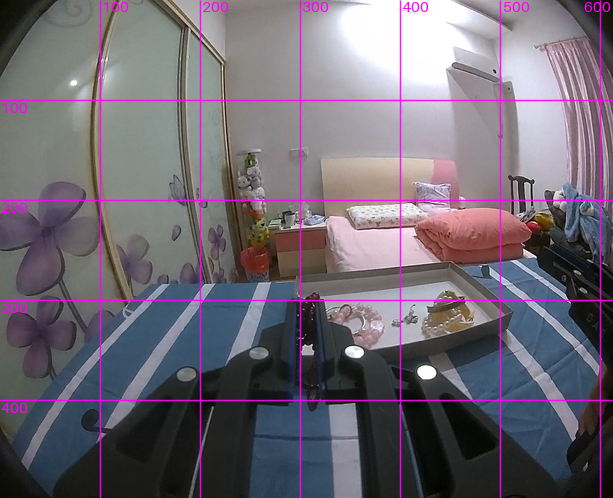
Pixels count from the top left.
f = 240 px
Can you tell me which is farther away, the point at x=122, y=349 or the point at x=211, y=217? The point at x=211, y=217.
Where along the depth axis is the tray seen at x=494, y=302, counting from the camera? 11.2 inches.
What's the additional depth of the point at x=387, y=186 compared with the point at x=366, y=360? 80.4 inches.
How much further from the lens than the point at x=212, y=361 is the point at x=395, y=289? 5.6 inches.
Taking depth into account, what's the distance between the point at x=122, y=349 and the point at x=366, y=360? 15.9 inches.
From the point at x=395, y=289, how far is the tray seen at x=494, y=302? 7.5 inches.
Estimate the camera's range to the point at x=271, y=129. 79.8 inches.
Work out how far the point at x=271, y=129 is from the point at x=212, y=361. 86.2 inches.
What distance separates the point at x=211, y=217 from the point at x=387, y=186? 62.9 inches.
